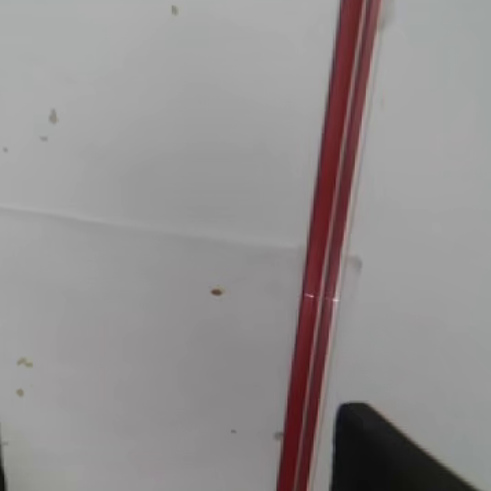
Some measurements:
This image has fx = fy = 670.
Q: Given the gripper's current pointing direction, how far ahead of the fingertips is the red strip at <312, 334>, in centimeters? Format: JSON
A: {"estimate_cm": 9.1}
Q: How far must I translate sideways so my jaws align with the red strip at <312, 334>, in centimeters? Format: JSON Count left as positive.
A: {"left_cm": -4.6}
